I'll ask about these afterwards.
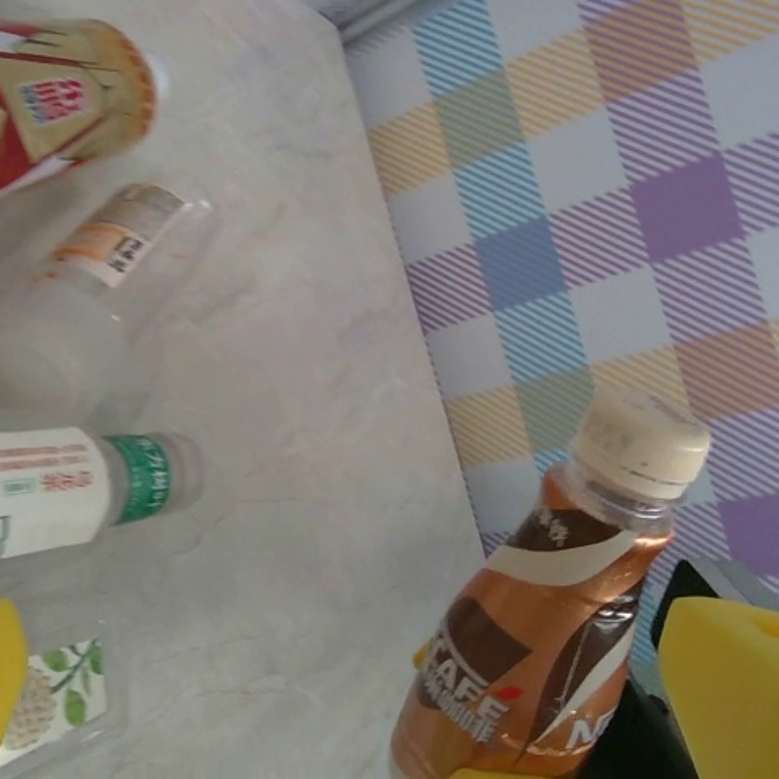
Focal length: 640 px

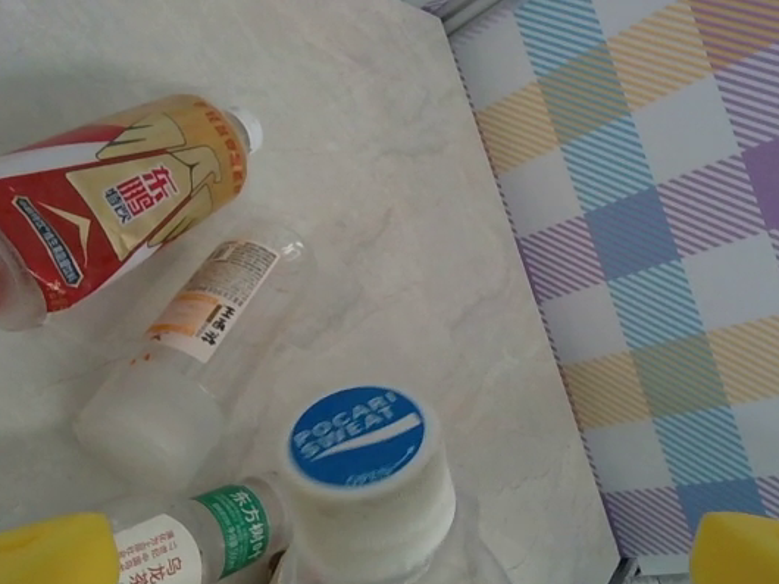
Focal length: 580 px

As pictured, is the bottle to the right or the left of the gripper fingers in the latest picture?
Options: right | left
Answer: left
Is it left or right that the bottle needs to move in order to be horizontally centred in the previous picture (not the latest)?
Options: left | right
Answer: left
